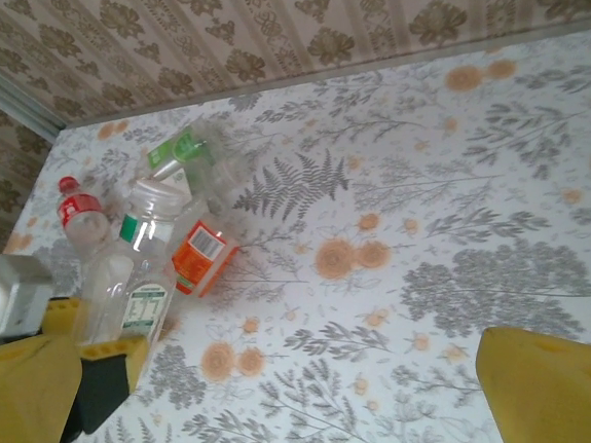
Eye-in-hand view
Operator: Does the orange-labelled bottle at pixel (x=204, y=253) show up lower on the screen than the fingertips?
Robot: No.
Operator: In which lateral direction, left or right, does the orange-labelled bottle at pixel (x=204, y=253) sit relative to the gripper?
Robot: From what I can see, left.
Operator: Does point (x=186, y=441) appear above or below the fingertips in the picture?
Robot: Point (x=186, y=441) appears below the fingertips in the picture.
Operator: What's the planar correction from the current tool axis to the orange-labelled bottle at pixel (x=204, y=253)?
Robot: You'd move 7.7 centimeters to the left and 17.8 centimeters down.
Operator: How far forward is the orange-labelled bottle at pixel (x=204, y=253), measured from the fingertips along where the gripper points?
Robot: The orange-labelled bottle at pixel (x=204, y=253): 31.3 centimeters.
